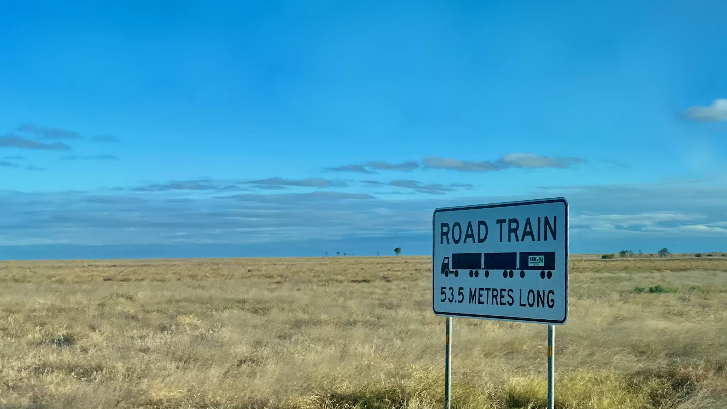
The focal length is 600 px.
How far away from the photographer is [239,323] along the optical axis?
48.3 feet

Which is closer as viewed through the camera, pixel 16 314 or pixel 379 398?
pixel 379 398

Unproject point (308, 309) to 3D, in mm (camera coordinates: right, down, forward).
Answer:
(-1685, 3255, 18567)

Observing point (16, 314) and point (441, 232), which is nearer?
point (441, 232)

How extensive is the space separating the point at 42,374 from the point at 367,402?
14.7 feet

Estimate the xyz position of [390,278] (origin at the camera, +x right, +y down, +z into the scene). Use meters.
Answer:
(1.83, 5.00, 40.22)

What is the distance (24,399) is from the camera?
6525mm

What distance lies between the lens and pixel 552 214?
5640mm

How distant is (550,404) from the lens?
5482 millimetres

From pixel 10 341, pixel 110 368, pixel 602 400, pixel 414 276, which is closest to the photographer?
pixel 602 400

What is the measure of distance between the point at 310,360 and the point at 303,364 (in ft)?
0.72

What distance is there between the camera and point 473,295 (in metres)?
6.47

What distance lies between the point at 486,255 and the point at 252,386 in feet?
10.2

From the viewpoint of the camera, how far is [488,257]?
20.9 feet

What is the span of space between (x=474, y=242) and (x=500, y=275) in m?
0.52

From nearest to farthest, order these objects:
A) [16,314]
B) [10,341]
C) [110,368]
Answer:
[110,368]
[10,341]
[16,314]

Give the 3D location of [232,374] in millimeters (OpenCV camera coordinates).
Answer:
(-1741, 2267, 8030)

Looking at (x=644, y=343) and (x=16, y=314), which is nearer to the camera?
(x=644, y=343)

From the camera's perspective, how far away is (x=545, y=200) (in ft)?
18.8

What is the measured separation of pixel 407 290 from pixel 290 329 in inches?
583

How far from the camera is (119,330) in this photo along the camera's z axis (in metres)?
13.2

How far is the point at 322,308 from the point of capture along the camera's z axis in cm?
1916

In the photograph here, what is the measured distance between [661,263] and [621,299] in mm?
55834
